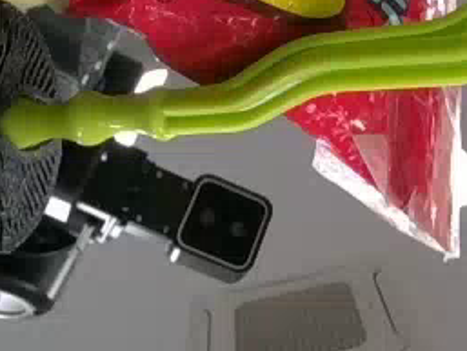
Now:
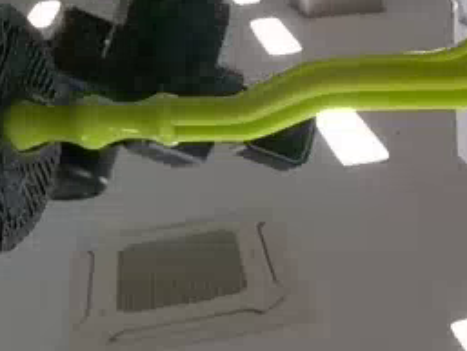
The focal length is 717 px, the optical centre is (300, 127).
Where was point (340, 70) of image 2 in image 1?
moved
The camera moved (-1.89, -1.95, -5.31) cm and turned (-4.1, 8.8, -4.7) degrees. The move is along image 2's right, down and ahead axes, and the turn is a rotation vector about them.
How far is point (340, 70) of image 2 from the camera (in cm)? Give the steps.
In image 1: it moved, so can't triangulate
Depth ≈ 16.1 cm
